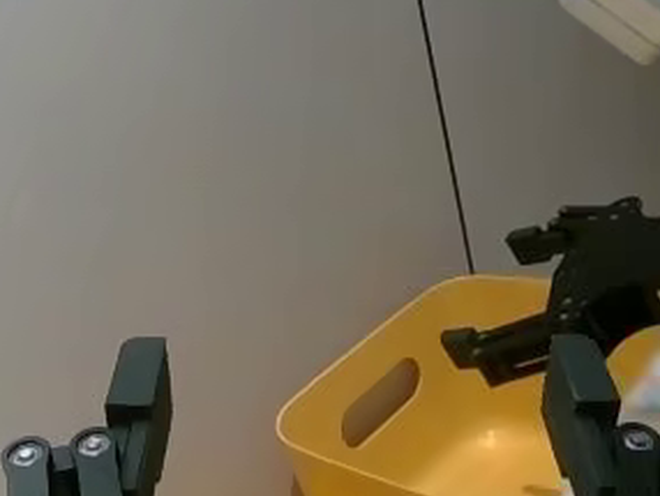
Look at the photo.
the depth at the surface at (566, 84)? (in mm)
Approximately 717 mm

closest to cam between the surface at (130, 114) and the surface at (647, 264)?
The surface at (647, 264)

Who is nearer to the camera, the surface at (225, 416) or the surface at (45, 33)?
The surface at (45, 33)

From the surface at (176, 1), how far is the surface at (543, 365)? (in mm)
Approximately 246 mm

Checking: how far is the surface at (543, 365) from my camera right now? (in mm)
Approximately 386 mm

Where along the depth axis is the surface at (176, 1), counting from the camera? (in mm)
Approximately 444 mm

